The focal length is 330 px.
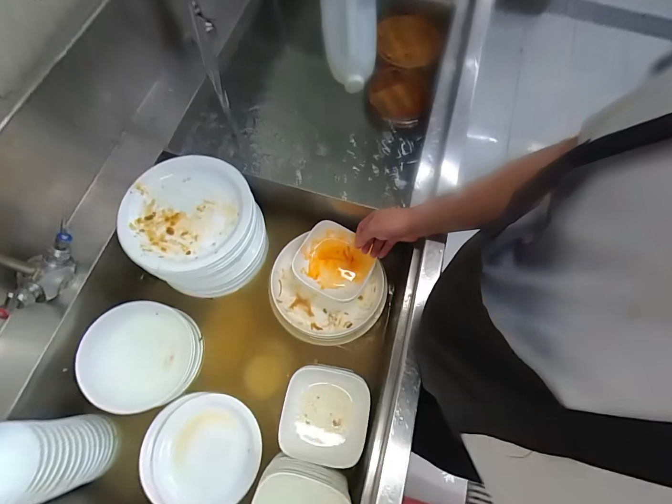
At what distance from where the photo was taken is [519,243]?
0.920 feet

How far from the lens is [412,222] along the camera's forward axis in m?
0.56

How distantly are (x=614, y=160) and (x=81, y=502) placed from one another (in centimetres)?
81.6

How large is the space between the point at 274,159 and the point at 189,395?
1.668ft

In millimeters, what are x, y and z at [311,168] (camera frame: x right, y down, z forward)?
(-54, -185, 734)

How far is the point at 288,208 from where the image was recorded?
2.453 feet

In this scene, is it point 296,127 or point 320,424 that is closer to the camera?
point 320,424

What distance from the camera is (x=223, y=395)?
0.63 meters

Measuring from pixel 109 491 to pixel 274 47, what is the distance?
1.02m

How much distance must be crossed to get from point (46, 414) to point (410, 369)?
606 mm

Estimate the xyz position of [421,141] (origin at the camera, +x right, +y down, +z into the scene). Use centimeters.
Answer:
(19.7, -25.5, 75.6)

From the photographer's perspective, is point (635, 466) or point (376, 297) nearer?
point (635, 466)

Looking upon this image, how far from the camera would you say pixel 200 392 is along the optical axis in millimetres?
632

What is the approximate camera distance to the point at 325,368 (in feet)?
2.01

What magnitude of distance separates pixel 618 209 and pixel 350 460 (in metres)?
0.54

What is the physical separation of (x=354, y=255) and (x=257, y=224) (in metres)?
0.22

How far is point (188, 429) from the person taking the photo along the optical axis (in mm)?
610

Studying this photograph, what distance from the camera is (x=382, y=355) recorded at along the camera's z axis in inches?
26.91

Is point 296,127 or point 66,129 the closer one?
point 66,129

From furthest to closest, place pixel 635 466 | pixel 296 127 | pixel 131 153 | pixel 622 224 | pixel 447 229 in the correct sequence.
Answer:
pixel 296 127 → pixel 131 153 → pixel 447 229 → pixel 622 224 → pixel 635 466

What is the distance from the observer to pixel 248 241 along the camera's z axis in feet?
2.02

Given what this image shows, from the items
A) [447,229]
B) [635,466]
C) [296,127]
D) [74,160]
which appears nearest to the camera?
[635,466]

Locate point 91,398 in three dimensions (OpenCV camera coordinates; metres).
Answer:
(-0.412, 0.247, 0.556)
